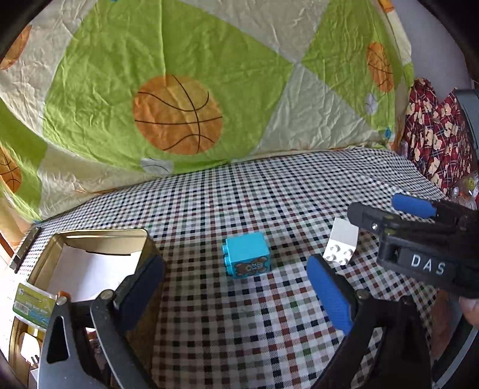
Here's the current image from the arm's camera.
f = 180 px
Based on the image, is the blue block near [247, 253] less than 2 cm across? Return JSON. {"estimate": false}
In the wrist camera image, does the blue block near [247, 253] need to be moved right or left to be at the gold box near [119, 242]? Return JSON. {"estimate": "left"}
